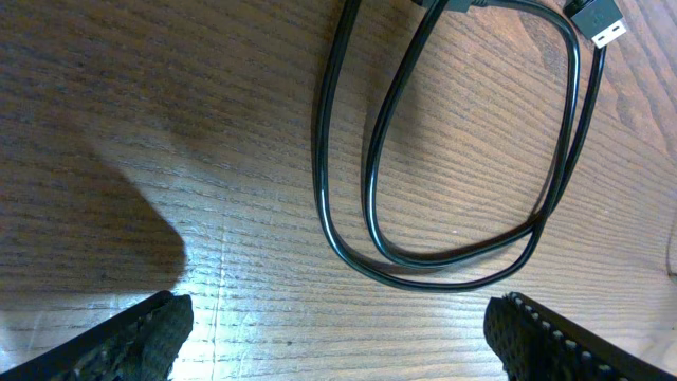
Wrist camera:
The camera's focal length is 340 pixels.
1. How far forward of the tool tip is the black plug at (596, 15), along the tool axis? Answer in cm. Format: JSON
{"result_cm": 10.1}
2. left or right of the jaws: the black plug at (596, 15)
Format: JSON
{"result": "right"}
